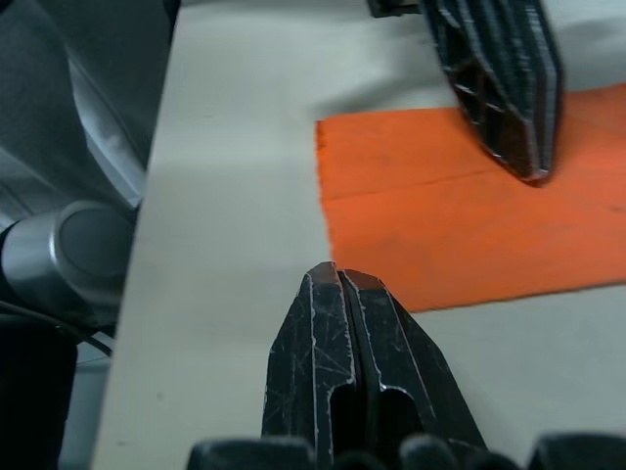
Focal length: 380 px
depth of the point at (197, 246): 0.119 m
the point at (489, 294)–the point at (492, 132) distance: 0.049 m
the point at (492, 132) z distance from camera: 0.113 m
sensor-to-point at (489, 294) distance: 0.097 m
